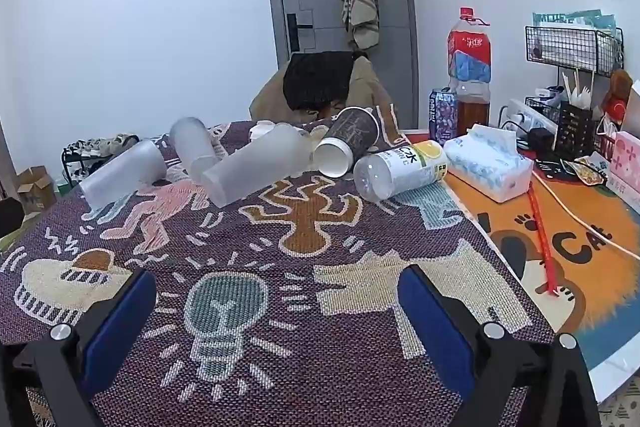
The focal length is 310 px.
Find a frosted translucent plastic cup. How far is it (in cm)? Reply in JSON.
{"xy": [191, 140], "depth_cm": 55.1}
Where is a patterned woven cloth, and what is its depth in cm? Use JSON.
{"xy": [276, 363], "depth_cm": 20.3}
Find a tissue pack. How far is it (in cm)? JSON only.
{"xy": [484, 158], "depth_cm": 37.4}
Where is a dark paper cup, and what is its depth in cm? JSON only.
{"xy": [349, 138], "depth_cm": 46.8}
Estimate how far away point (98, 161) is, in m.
1.93
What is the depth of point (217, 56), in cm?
177.5
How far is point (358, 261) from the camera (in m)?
0.29
